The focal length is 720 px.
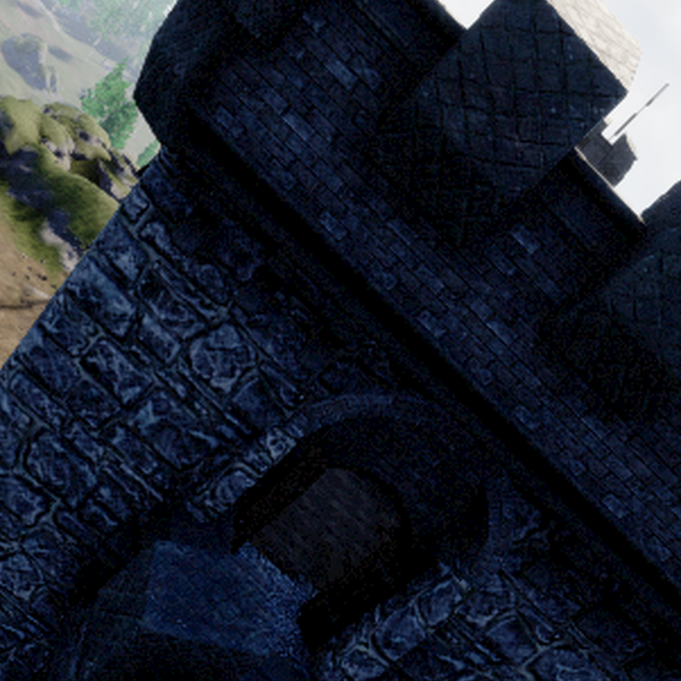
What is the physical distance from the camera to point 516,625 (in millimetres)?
9697

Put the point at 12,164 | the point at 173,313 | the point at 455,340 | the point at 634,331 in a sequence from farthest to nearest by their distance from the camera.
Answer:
the point at 12,164, the point at 173,313, the point at 455,340, the point at 634,331

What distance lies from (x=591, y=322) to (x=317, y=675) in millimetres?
6207

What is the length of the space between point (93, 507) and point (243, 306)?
376 cm

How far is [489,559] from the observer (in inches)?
369

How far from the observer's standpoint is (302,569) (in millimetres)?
12591

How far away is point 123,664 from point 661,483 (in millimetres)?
6161

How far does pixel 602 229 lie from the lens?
7924 millimetres

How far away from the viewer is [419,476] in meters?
10.5

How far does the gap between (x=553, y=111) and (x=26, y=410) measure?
7.04 m

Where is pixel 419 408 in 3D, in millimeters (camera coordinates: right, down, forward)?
(890, 863, 8921)

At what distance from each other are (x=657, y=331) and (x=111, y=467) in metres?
6.59

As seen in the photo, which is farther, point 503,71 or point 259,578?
point 259,578

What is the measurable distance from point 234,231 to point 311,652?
21.5 ft

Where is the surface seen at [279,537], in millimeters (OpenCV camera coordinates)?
(-1124, 3603, 12815)

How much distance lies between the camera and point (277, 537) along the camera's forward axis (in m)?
12.8

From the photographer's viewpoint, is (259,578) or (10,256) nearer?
(259,578)

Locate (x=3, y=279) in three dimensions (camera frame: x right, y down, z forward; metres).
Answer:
(-15.66, -2.84, 32.47)

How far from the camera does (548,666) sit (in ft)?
32.2

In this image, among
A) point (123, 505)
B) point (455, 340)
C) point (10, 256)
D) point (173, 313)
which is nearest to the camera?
point (455, 340)

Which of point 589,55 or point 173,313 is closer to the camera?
point 589,55

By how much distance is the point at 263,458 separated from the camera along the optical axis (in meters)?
9.10

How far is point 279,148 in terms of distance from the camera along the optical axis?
7.88 meters
